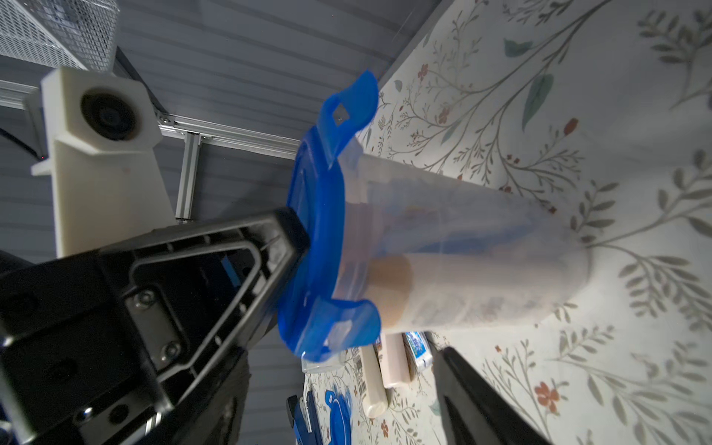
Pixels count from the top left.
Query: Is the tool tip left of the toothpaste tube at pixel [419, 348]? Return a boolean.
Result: True
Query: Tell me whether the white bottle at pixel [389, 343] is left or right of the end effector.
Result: Right.
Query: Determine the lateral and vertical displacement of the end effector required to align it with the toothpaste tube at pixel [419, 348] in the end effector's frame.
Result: Right 7.0 cm, then down 12.2 cm.
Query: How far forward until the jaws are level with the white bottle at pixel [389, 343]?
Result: 11.5 cm.
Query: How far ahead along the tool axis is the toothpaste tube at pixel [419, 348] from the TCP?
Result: 10.0 cm.
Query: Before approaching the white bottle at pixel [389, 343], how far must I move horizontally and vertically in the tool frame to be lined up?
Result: Right 4.5 cm, then down 13.6 cm.
